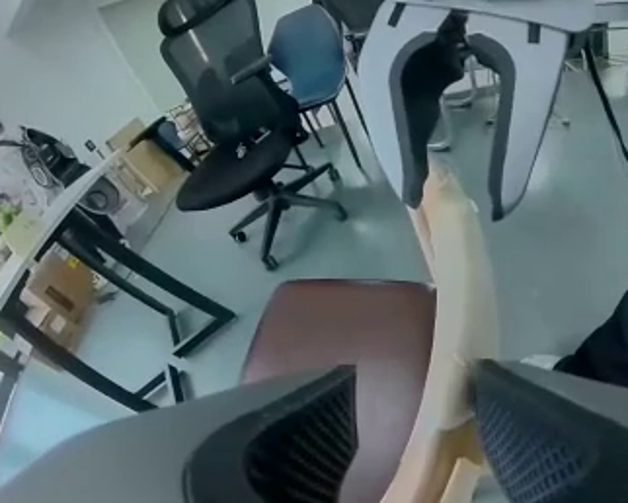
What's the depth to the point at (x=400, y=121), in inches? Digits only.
5.5
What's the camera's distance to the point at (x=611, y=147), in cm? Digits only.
77.4
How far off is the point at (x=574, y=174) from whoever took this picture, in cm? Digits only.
82.1
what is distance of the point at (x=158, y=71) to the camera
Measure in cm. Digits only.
388.7
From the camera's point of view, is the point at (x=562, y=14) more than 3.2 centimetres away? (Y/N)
Y
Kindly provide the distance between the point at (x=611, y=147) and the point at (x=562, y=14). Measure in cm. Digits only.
137.3
